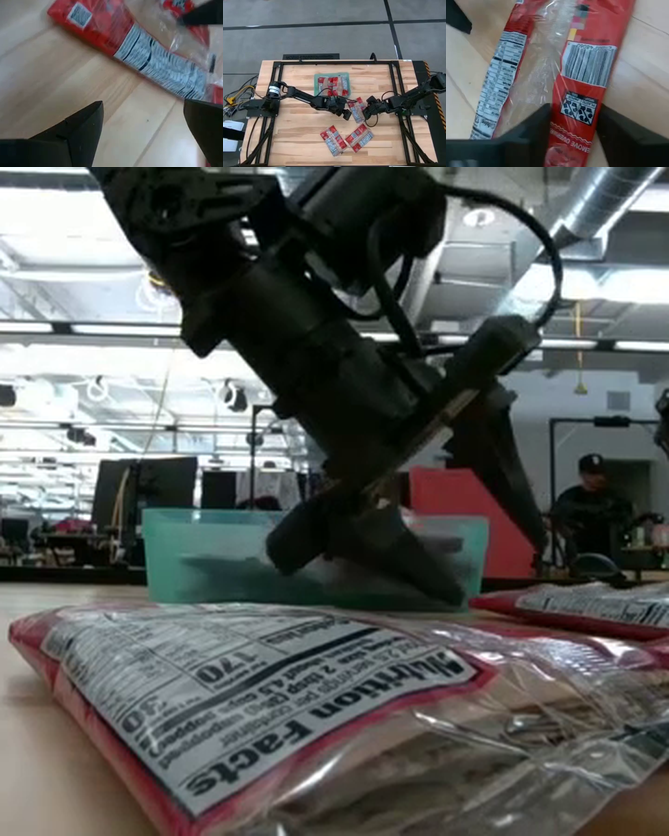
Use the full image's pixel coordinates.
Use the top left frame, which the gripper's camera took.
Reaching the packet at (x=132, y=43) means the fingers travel 0.7 cm to the left, 3.7 cm up and 4.5 cm forward.
